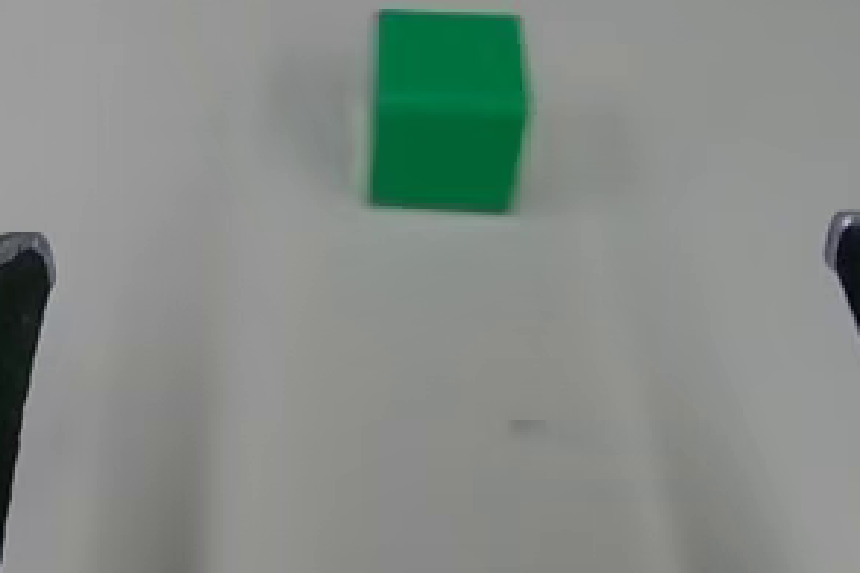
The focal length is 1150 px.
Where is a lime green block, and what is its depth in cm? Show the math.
Position in the image: (453, 69)
Endpoints: (445, 206), (454, 12)
Size in the image = sqrt((454 - 445)**2 + (206 - 12)**2) = 194 px
Actual size ~ 3.7 cm
Depth = focal length * actual size / size in the image = 1150 * 3.7 / 194 = 21.9 cm
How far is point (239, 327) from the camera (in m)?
0.197
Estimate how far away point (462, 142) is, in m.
0.208
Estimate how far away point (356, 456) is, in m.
0.179
